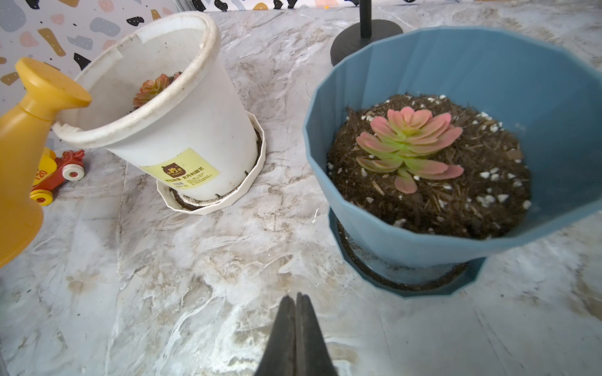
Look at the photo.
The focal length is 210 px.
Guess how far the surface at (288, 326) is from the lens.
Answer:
Around 7.4 cm.
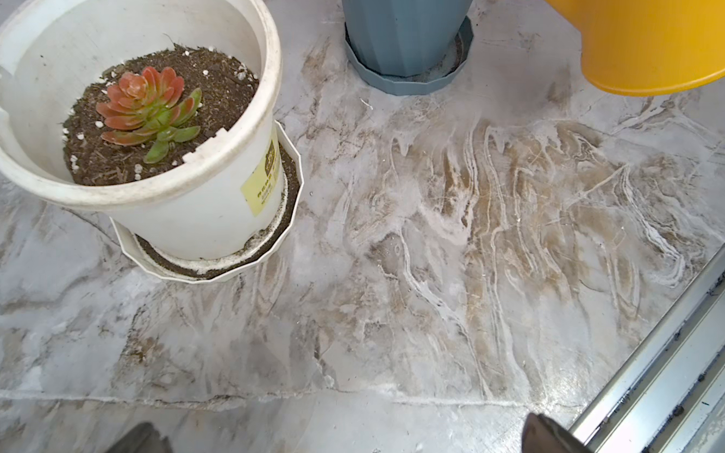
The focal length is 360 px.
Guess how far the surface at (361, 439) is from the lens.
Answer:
Around 26.2 cm.
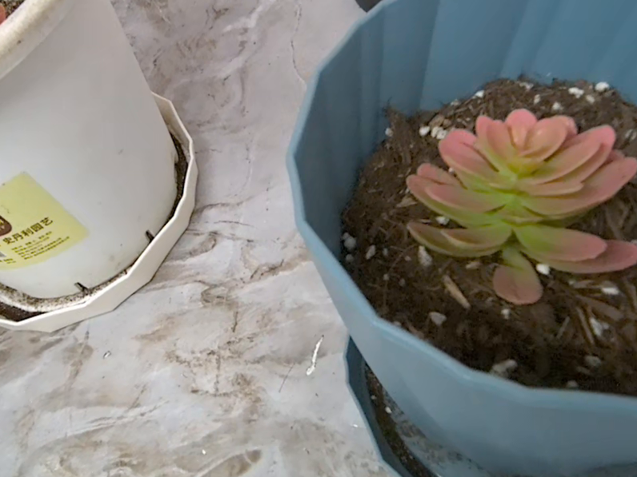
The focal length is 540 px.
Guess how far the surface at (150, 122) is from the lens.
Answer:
Around 27.2 cm.
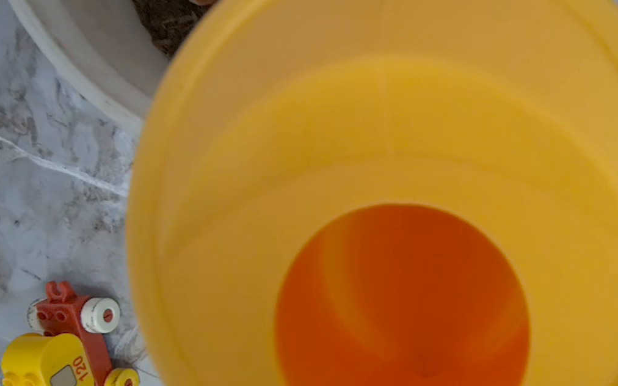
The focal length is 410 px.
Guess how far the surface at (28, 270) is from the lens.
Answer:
Around 41.3 cm.
